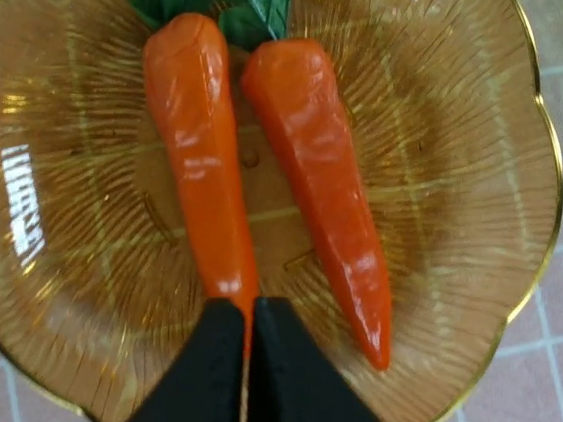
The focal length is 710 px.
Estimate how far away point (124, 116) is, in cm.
31.8
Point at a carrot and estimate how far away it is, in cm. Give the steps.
Location: (186, 57)
Endpoints: (156, 128), (232, 107)
Apparent span = sqrt((232 - 156)**2 + (128 - 107)**2) = 79 px
Real span ~ 3.1 cm
Distance = focal length * real span / apparent span = 710 * 3.1 / 79 = 27.9 cm
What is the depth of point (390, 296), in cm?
29.3
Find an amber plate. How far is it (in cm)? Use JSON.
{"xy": [78, 267], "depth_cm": 30.7}
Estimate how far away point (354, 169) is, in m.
0.288
